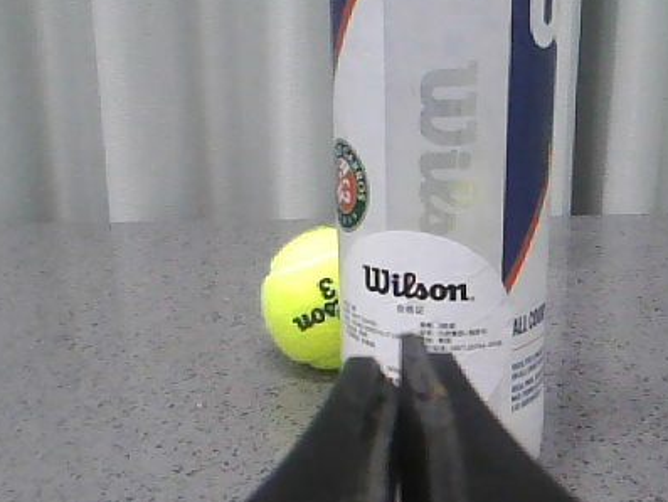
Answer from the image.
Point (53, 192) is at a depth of 27.8in.
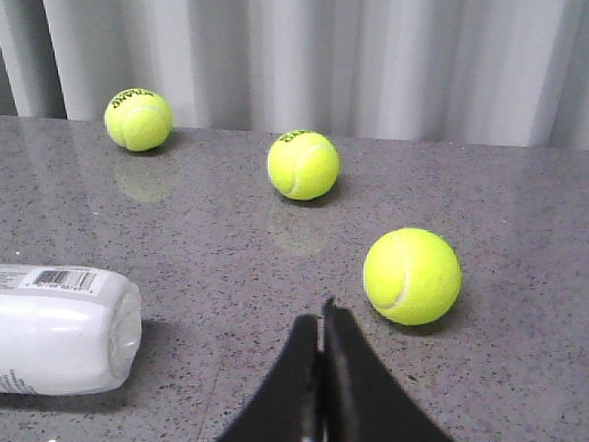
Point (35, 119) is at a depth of 27.1in.
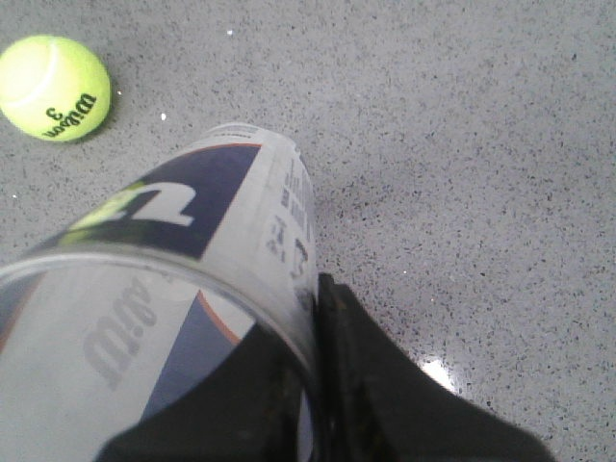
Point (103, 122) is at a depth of 13.6in.
